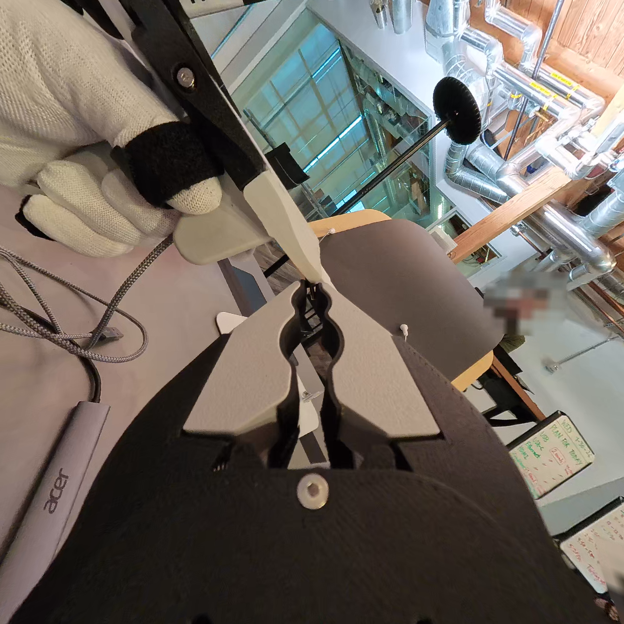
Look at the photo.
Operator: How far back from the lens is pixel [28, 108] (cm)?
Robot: Somewhere near 9.7 centimeters.
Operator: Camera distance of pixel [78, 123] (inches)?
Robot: It's about 4.1 inches away.
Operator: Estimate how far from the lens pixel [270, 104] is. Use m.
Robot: Somewhere near 4.768 meters.
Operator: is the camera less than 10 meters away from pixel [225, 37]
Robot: Yep.
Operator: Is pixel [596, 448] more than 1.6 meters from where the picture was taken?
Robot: Yep.
